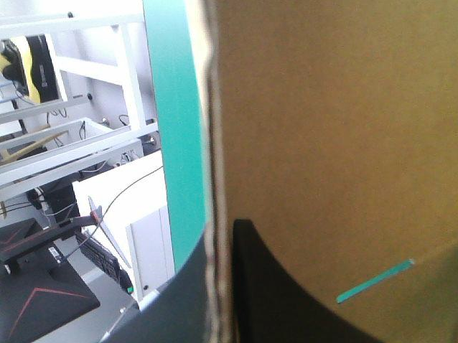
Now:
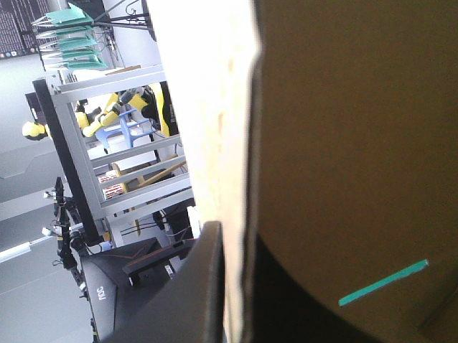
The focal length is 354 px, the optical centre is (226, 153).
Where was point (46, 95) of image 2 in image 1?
out of view
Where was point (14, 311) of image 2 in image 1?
out of view
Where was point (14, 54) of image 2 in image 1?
out of view
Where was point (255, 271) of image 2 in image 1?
on the gripper
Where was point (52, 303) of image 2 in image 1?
out of view
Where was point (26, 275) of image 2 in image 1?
out of view
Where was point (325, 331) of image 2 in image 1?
on the gripper
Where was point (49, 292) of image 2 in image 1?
out of view
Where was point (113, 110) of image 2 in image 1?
out of view
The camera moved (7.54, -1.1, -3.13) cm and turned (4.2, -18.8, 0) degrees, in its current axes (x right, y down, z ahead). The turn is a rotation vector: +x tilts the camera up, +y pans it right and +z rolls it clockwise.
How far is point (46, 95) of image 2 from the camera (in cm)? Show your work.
In image 1: out of view, so can't triangulate
Depth ≈ 99.7 cm
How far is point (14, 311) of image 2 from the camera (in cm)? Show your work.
In image 1: out of view, so can't triangulate
Depth ≈ 244.0 cm
